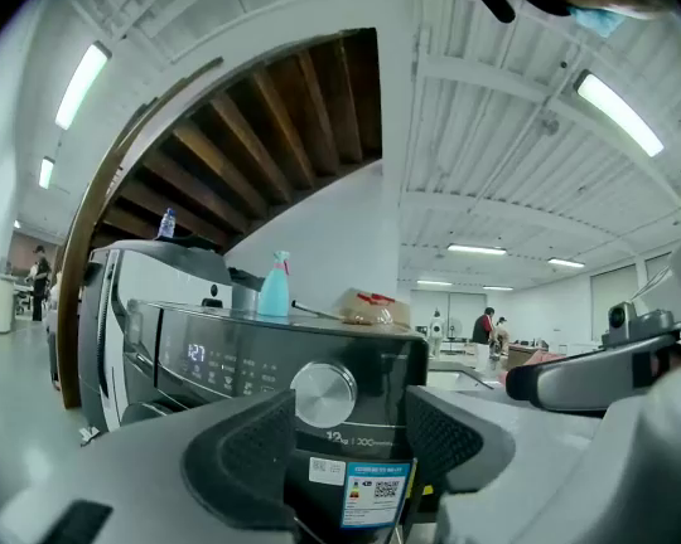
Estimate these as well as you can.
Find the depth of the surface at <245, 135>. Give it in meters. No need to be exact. From the viewpoint of this photo, the surface at <245, 135> is 1.13 m away.
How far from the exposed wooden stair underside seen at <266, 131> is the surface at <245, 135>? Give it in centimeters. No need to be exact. The real-world distance between the surface at <245, 135> and the exposed wooden stair underside seen at <266, 131> is approximately 18 cm.
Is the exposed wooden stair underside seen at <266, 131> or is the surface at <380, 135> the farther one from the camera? Of the exposed wooden stair underside seen at <266, 131> and the surface at <380, 135>, the more remote from the camera is the surface at <380, 135>.
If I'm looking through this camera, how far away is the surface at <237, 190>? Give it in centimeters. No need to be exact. From where the picture was taken, the surface at <237, 190> is about 146 cm away.
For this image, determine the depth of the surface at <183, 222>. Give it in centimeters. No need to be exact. The surface at <183, 222> sits 140 cm from the camera.
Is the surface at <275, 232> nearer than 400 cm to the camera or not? Yep
